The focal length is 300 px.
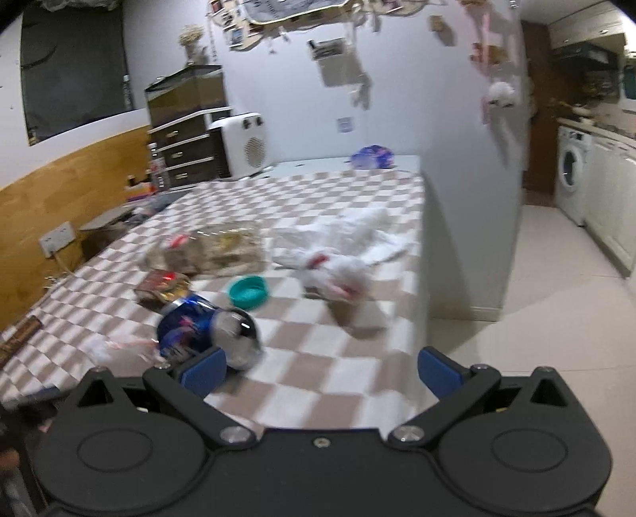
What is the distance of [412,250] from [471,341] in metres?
1.000

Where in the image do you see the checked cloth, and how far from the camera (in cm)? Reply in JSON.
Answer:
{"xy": [338, 358], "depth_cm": 25.8}

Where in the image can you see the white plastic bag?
(342, 255)

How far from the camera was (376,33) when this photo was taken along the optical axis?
0.762m

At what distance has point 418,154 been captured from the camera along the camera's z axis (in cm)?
97.7

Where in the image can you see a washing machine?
(572, 171)

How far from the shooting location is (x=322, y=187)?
722 millimetres

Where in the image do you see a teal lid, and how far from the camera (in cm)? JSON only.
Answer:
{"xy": [247, 292], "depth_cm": 36.0}

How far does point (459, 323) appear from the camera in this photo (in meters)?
1.271

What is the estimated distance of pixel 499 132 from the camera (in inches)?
32.34

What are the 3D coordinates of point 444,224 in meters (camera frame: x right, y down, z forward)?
(0.473, -0.203, 1.090)

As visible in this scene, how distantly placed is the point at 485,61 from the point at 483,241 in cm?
70.0

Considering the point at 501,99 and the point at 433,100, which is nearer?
the point at 501,99

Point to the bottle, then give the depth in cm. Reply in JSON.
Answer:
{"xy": [215, 251], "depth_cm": 41.0}

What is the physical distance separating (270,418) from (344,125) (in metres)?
1.045

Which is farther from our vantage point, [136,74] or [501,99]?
[136,74]

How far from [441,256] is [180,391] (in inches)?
48.03

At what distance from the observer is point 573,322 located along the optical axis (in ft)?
3.563

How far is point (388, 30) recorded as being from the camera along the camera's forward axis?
742mm

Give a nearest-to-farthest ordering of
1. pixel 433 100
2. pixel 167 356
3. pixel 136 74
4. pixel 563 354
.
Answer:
pixel 167 356
pixel 433 100
pixel 563 354
pixel 136 74

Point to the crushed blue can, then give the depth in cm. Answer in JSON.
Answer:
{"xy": [199, 322], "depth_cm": 23.9}

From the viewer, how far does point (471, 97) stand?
0.790 metres

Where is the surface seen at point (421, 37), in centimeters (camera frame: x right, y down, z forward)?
(32.9, -81.3, 72.3)
